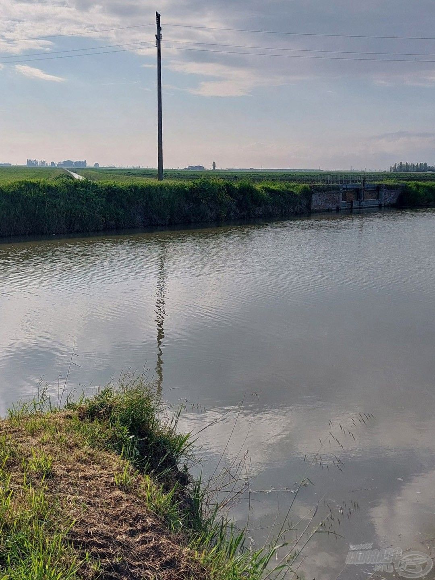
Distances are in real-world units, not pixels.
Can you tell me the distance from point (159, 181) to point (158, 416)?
75.5 ft

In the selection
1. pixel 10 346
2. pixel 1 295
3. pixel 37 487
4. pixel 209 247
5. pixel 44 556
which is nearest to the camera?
pixel 44 556

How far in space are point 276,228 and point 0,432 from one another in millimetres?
20498

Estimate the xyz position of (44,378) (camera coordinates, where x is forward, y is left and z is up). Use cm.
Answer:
(662, 203, -103)

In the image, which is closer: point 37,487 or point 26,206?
point 37,487

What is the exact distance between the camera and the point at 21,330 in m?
8.60

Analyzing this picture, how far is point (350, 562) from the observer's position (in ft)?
11.7

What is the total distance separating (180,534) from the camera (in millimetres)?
3240

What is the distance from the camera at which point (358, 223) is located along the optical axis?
26547 millimetres

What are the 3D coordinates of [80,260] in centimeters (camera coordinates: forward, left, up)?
(1539, 373, 81)

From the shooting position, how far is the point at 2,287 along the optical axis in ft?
38.3

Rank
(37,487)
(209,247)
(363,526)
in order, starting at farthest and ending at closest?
(209,247)
(363,526)
(37,487)

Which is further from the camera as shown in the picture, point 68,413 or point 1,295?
point 1,295

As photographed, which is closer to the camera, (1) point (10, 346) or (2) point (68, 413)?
(2) point (68, 413)

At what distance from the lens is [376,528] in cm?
389

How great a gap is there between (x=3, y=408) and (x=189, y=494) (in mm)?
2574

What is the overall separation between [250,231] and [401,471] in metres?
18.4

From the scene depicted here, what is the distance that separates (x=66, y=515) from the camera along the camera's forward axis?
3.02 m

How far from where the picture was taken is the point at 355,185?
37.1 m

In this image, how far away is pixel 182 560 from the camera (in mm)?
2951

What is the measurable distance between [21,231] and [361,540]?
19100mm

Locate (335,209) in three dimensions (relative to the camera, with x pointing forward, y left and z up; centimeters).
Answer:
(3497, -731, 499)

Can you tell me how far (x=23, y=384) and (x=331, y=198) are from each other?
30.6 m
